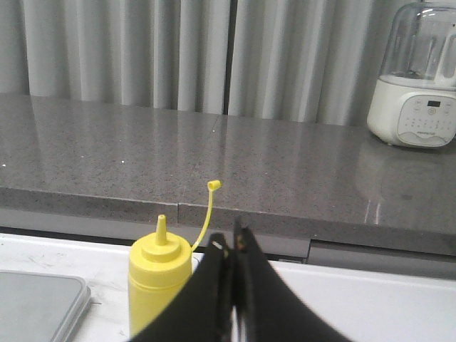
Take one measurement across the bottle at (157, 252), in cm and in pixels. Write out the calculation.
Actual span ~ 6.2 cm
Endpoints: (133, 244), (191, 263)
Apparent span = sqrt((191 - 133)**2 + (263 - 244)**2) = 61 px
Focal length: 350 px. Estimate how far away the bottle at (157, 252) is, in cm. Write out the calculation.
Depth = focal length * actual span / apparent span = 350 * 6.2 / 61 = 35.6 cm
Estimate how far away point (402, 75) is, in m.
0.94
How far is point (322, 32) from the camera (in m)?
1.05
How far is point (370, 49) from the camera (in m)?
1.07
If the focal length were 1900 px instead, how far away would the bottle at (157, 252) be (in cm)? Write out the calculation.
Depth = focal length * actual span / apparent span = 1900 * 6.2 / 61 = 193.1 cm
